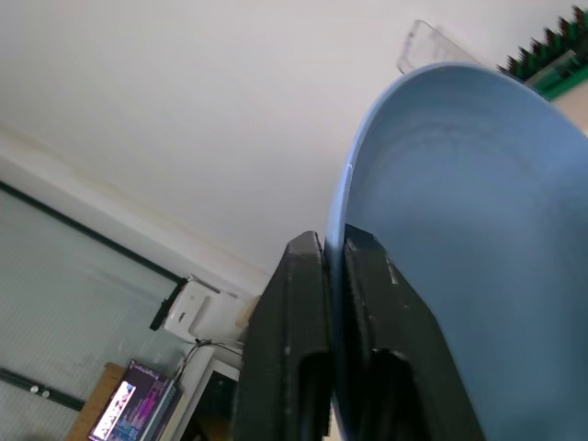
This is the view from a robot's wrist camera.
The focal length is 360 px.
Determine whether the spot at <314, 246> is positioned at a distance of less than 4.9 inches from the camera. (Y/N)
Y
Let me check the distance from the spot at <166, 84> to the spot at <314, 246>. In inches, please. Roughly is fine.
The distance is about 36 inches.
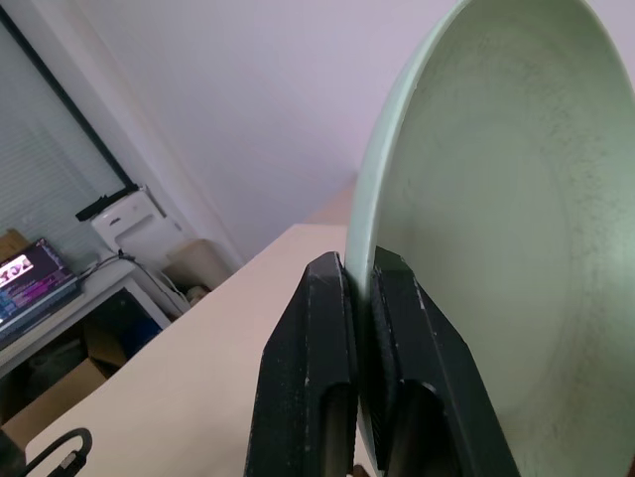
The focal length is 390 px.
Determine whether the spot at <555, 181> is positioned at a distance of less than 3 inches from the camera. (Y/N)
N
Let me check the distance from the spot at <454, 167> to the spot at <606, 233>. In inches, please. Roughly is fine.
The distance is about 4 inches.
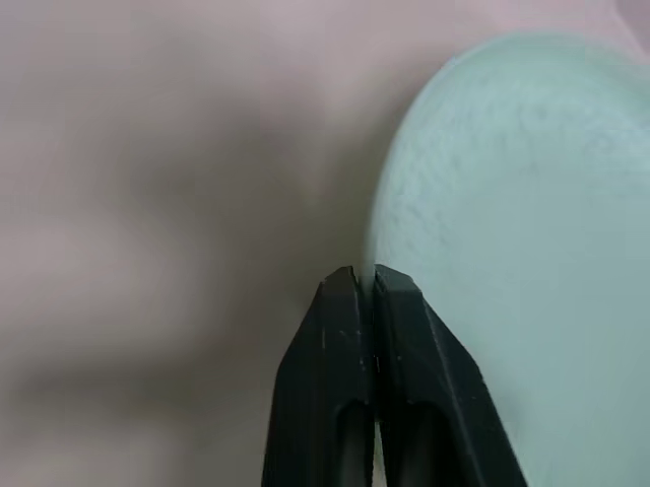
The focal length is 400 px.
Determine whether the spot at <628, 185> is positioned at a distance of less than 10 inches from the camera. (Y/N)
Y
Let me check the distance from the spot at <424, 317> to the spot at <317, 77>. In inches, please. Roughly is fine.
The distance is about 4 inches.
